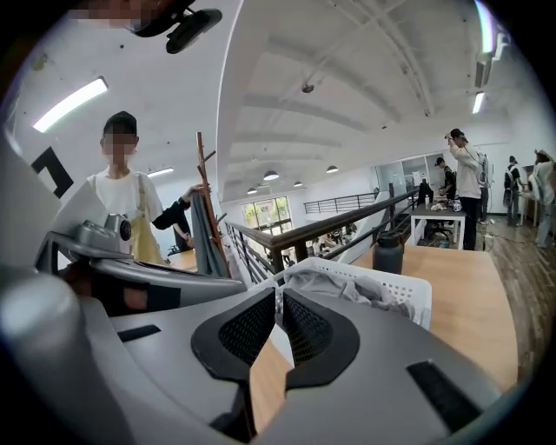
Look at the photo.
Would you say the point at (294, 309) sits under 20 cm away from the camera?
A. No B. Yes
B

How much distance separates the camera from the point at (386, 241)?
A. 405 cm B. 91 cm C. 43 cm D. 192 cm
C

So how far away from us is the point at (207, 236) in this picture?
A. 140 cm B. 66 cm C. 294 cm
B

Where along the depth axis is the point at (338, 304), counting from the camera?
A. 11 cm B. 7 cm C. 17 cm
B

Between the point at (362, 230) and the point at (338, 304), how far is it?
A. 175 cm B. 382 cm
B

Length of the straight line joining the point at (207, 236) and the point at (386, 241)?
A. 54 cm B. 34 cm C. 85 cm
C

